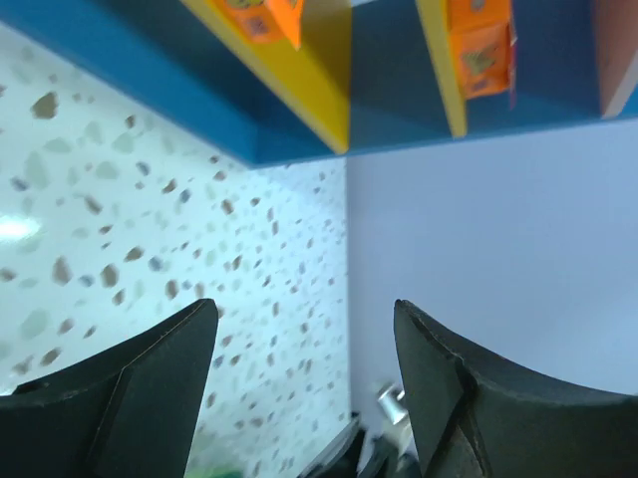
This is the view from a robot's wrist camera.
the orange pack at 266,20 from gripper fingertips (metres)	0.201
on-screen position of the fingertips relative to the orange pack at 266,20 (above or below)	below
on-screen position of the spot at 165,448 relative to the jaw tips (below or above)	below
